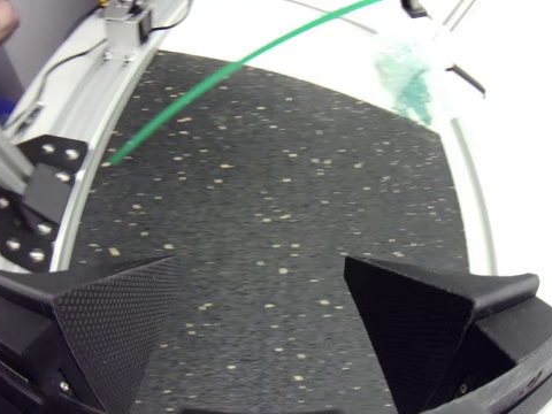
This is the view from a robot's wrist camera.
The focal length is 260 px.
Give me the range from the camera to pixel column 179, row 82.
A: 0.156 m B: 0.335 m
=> B
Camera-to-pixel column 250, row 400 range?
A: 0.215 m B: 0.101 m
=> A
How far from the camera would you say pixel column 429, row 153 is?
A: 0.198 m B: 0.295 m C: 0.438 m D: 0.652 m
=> C
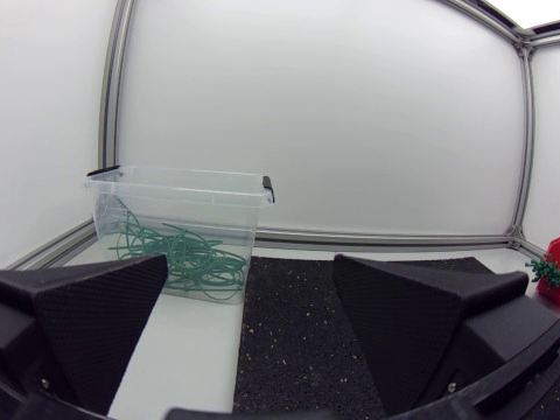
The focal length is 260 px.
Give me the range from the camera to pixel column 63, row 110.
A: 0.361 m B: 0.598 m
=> A
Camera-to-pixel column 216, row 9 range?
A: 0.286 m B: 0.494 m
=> B
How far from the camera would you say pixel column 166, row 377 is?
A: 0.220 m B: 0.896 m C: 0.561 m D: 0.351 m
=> A
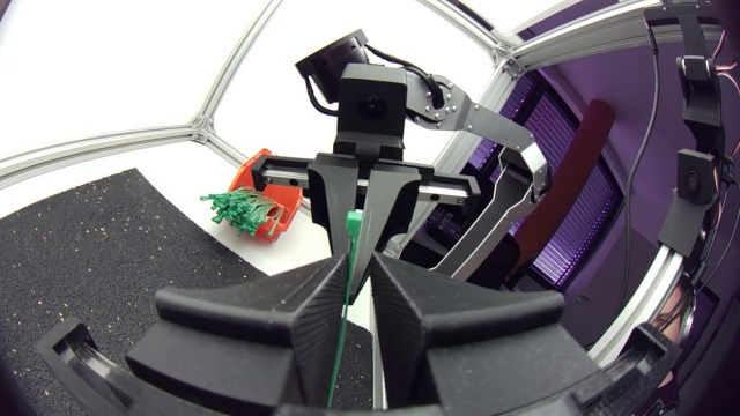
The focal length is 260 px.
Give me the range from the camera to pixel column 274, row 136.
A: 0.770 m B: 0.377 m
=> A
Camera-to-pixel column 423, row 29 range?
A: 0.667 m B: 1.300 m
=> A
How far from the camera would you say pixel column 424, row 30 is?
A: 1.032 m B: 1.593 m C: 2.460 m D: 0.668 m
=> D
